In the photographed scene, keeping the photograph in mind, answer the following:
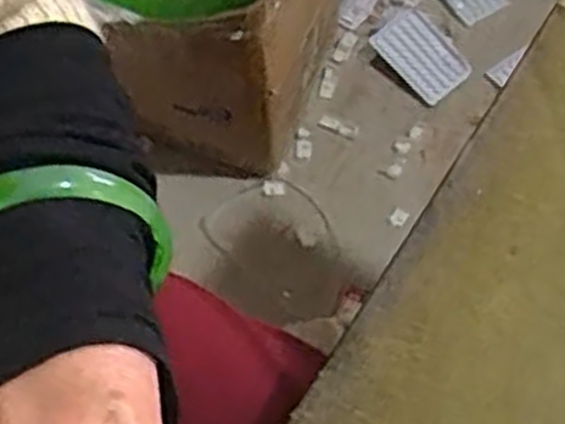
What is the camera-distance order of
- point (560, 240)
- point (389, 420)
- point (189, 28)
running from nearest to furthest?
point (389, 420) → point (560, 240) → point (189, 28)

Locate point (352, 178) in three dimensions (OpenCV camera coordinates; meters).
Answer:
(0.090, -0.043, 1.133)

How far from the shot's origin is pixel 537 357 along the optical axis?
0.280 m

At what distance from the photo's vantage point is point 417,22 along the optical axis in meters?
1.229

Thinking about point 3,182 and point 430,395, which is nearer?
point 3,182

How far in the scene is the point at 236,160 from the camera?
1.095m

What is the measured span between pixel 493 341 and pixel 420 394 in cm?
3.1

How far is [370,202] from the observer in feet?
3.660

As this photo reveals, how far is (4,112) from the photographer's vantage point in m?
0.246

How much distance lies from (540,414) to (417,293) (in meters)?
0.053

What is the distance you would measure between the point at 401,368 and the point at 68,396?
0.394ft

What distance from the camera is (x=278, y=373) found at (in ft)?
1.058

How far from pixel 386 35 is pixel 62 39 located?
0.982 meters

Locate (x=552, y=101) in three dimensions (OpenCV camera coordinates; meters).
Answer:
(0.103, -0.042, 0.337)

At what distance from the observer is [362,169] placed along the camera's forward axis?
1141 mm

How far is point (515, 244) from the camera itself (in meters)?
0.303

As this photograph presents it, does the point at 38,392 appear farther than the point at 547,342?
No

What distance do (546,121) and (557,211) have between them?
3.9 centimetres

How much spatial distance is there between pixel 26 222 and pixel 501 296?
0.155m

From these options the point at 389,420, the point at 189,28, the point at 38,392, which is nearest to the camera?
the point at 38,392

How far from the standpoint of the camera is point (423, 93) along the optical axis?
3.939 feet

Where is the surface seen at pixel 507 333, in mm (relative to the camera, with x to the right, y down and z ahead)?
(73, 39, 285)

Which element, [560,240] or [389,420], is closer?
[389,420]
